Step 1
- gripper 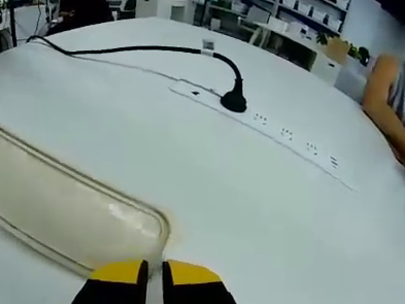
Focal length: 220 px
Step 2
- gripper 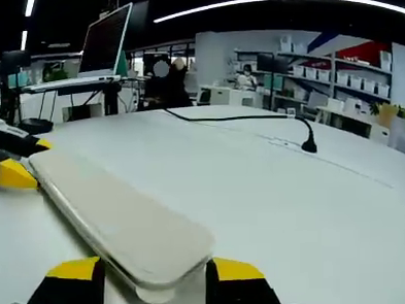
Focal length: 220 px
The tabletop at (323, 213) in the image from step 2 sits 8.0 inches from the camera.
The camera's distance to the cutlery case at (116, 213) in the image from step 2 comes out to 5.1 inches.
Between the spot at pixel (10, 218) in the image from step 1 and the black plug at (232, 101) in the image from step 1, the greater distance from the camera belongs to the black plug at (232, 101) in the image from step 1.
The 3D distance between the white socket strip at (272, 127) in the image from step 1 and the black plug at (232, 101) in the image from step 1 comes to 2.6 inches.
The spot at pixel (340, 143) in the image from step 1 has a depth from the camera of 12.9 inches.
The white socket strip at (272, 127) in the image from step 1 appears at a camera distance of 11.4 inches.
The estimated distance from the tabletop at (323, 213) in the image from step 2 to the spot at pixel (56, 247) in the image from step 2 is 9.9 inches.
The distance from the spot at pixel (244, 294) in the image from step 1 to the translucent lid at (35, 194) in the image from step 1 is 6.3 inches.
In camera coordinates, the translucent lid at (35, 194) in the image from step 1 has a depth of 4.6 inches.
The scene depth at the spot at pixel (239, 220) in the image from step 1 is 6.4 inches.
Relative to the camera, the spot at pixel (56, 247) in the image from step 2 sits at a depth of 4.7 inches.
